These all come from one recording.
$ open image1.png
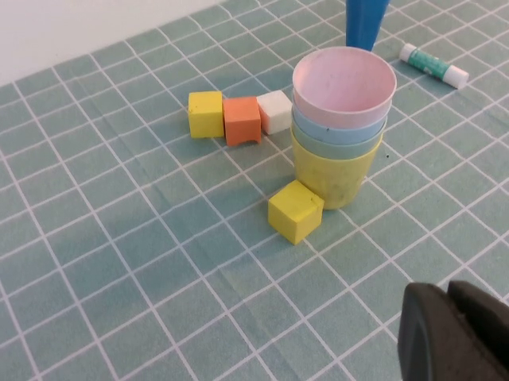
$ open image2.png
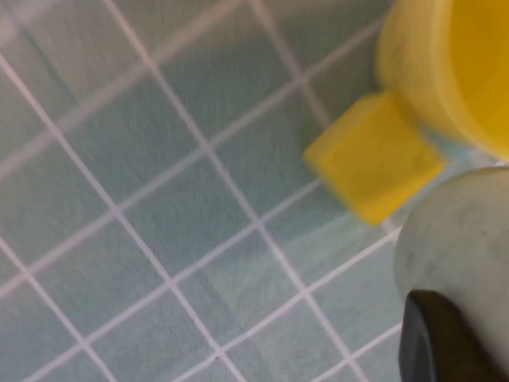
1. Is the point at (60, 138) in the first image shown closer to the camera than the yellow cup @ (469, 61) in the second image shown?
no
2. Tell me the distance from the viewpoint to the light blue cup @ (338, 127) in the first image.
0.362m
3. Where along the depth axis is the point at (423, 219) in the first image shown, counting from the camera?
0.462m
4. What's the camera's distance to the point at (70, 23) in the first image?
0.611m
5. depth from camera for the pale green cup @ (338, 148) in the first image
0.382m
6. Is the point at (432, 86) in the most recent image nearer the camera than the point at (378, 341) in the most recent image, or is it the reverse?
the point at (432, 86) in the most recent image
